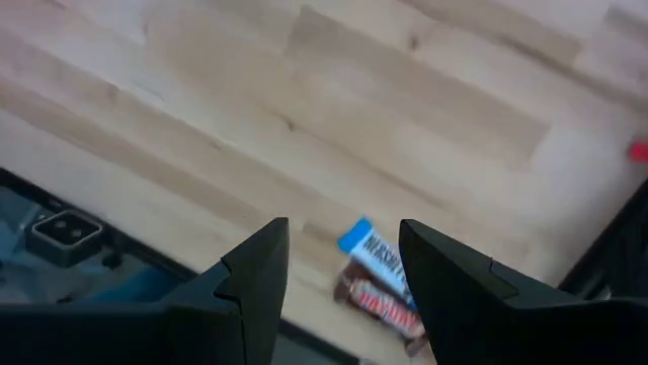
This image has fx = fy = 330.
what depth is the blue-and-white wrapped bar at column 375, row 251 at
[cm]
29.6

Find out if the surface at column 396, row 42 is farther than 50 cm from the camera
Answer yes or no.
No.

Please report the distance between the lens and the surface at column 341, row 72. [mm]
269

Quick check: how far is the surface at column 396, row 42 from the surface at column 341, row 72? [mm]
48

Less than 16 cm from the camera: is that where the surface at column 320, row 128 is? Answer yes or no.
No.

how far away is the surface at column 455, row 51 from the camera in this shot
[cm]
25.0

